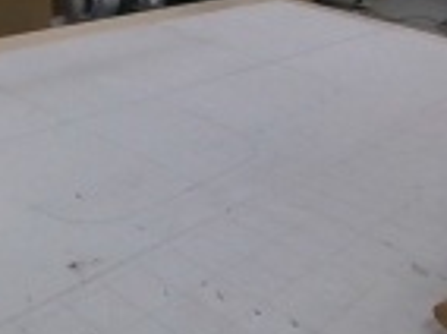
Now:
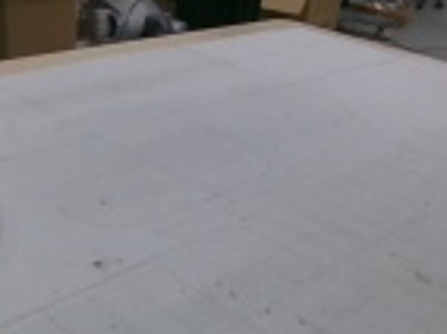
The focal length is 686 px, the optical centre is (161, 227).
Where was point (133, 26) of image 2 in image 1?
[109, 2]
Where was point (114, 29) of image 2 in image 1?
[90, 6]
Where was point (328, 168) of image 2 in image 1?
[315, 151]
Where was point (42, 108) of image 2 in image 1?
[12, 94]
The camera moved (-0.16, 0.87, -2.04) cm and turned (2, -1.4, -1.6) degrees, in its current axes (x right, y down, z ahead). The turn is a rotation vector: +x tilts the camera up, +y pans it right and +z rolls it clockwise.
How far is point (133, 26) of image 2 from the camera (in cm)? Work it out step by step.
Same point in image 1: (109, 2)
Lens distortion: small
With the camera's turn undone = (109, 2) rotated by (-2, 1.4, 1.6) degrees = (132, 27)
Disparity in x = 132 - 133 = -1 px, too small to triangulate
Estimated depth ~ 268.5 cm
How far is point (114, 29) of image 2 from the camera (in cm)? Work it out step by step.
Same point in image 1: (90, 6)
Lens distortion: small
With the camera's turn undone = (90, 6) rotated by (-2, 1.4, 1.6) degrees = (113, 31)
Disparity in y = 31 - 29 = 2 px, too small to triangulate
Estimated depth ~ 267.9 cm
